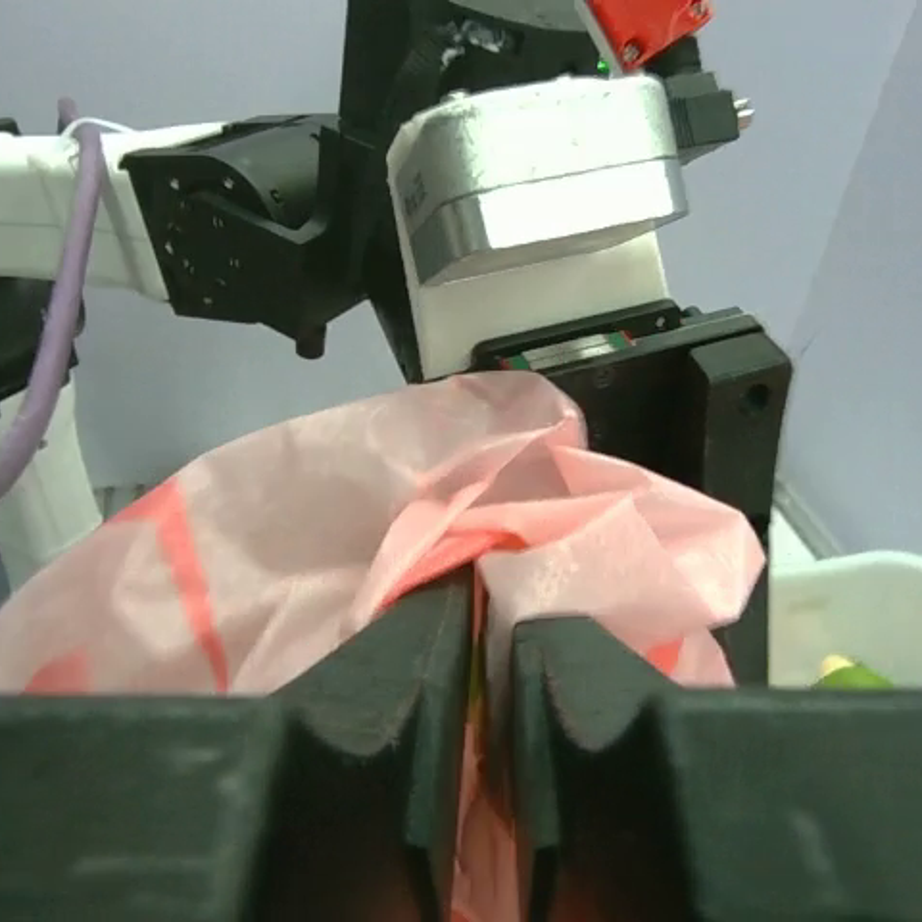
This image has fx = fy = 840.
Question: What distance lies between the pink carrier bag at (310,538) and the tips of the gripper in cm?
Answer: 3.1 centimetres

